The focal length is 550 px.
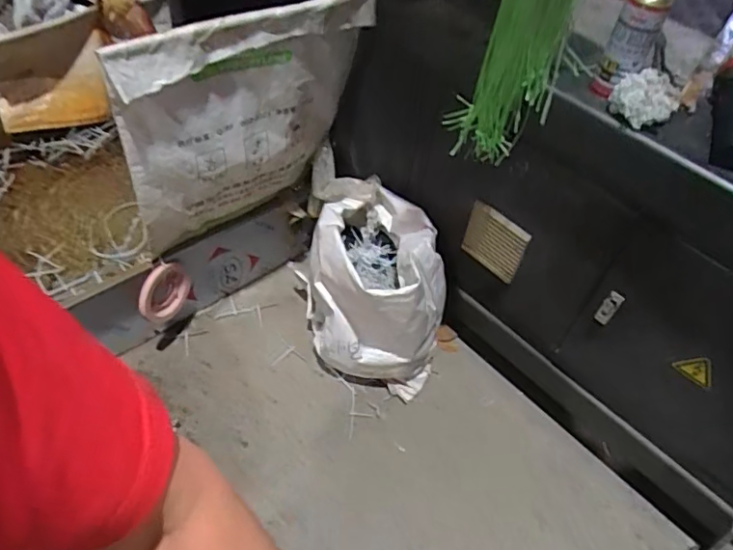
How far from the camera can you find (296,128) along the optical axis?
4.085ft

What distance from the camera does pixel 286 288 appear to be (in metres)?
1.595

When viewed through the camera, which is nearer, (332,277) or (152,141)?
(152,141)

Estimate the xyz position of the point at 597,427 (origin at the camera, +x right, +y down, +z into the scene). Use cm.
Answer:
(54.2, 35.9, 129.8)

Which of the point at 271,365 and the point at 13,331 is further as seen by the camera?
the point at 271,365

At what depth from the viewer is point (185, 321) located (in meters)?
1.504

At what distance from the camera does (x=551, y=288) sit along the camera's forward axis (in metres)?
1.223

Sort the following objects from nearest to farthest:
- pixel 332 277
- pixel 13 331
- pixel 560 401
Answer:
pixel 13 331, pixel 332 277, pixel 560 401

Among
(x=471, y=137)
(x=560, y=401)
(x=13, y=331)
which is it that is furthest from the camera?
(x=560, y=401)

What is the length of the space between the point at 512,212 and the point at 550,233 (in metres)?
0.087

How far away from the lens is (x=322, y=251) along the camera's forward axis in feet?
4.130

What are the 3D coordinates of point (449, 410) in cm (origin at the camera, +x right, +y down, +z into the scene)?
(21.3, 34.7, 141.4)

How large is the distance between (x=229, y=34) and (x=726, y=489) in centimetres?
130.2

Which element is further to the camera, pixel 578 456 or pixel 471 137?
pixel 578 456

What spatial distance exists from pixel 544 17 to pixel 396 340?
0.713 metres

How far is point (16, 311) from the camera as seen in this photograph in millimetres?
217

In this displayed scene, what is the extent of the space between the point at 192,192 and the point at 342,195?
1.259 feet

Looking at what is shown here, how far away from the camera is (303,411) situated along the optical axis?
136.6cm

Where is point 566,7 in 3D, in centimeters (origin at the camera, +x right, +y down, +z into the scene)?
(29.9, -40.0, 82.6)

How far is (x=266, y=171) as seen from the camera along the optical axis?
4.123 feet

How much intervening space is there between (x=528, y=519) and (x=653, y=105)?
0.890 m

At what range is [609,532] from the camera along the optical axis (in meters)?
1.238

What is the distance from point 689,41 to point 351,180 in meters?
0.754
